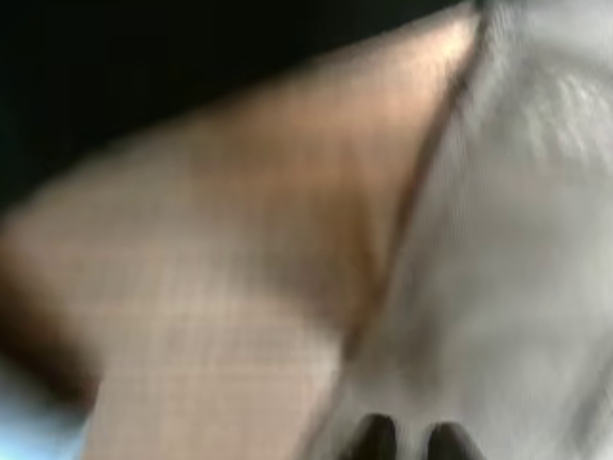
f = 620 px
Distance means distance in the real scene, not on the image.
### Based on this photo, what's the distance between the spot at (x=545, y=184) and the spot at (x=214, y=266)?
53 mm.

### What's the range from the camera to the spot at (x=237, y=285)?
101 mm.

### Looking at this photo, would you say the spot at (x=331, y=336) is nearer to the camera than the spot at (x=230, y=12)?
No.

